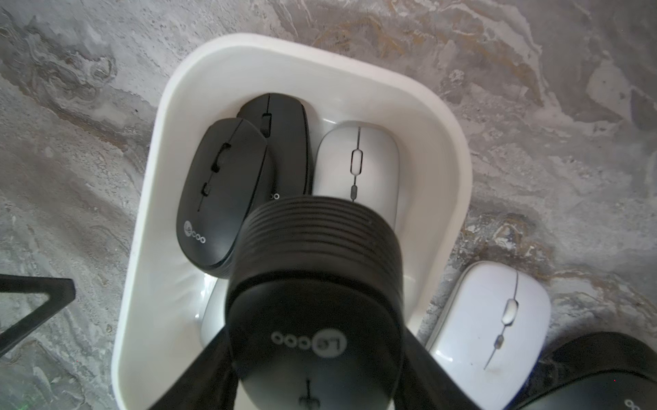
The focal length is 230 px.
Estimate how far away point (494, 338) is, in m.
0.14
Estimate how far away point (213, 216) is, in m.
0.13
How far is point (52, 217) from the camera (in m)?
0.23
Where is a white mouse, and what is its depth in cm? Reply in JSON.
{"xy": [487, 339], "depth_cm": 14.5}
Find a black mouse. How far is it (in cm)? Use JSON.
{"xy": [229, 184], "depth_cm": 12.9}
